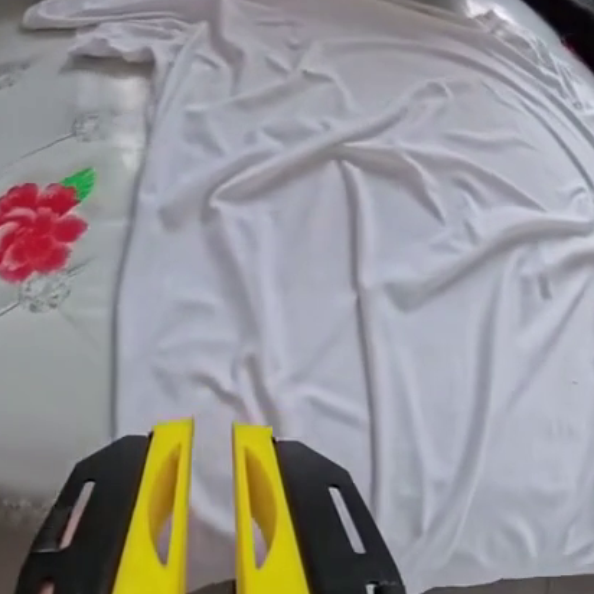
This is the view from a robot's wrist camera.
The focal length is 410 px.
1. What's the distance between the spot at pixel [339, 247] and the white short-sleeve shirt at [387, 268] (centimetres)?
3.3 centimetres
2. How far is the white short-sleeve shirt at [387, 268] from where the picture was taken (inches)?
10.6 inches
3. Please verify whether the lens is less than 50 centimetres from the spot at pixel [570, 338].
Yep
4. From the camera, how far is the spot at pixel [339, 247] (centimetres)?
26.7 centimetres
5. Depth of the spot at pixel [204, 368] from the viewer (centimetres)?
21.2 centimetres
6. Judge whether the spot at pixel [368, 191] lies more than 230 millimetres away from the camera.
Yep
